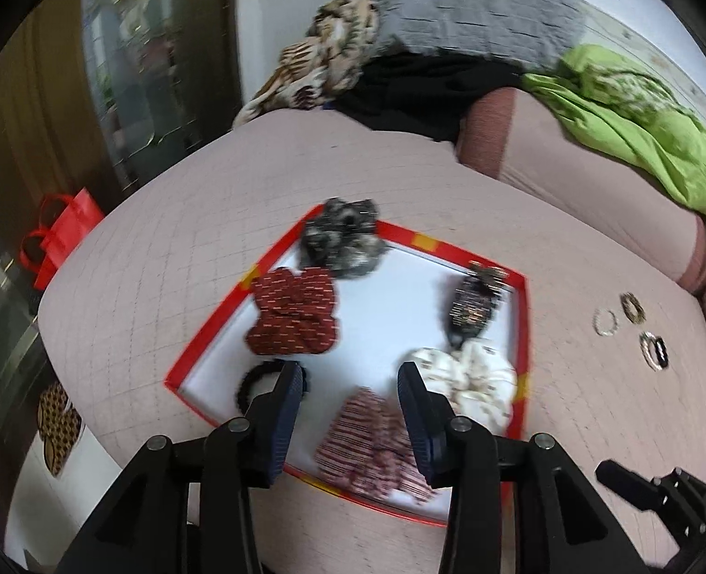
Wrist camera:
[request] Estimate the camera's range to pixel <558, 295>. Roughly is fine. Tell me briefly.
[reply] Somewhere near 31 cm.
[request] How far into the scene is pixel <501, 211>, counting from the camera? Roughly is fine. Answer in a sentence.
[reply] That's 42 cm.
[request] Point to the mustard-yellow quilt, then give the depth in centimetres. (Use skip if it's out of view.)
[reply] skip
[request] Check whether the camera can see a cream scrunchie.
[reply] Yes
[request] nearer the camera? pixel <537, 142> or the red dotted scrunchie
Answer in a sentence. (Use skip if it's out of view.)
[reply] That would be the red dotted scrunchie.
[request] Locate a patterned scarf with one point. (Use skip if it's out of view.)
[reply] <325, 55>
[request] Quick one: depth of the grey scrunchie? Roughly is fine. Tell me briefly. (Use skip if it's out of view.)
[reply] Around 27 cm.
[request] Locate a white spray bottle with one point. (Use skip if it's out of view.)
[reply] skip
